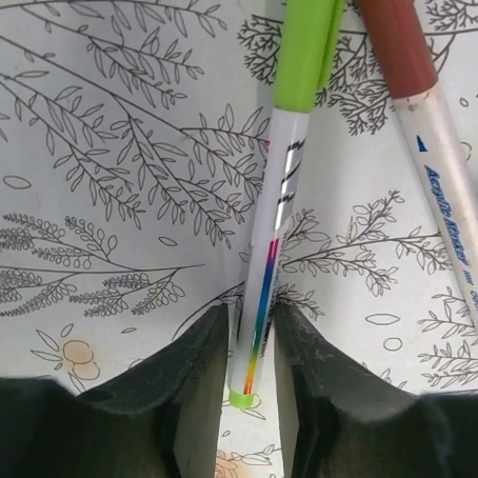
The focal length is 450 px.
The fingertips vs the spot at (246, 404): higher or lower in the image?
Higher
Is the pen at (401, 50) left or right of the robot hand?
Right
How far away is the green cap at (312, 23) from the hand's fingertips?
Approx. 8.7 cm
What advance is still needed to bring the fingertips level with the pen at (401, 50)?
Approx. 2.8 cm
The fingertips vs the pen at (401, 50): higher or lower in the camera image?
Lower
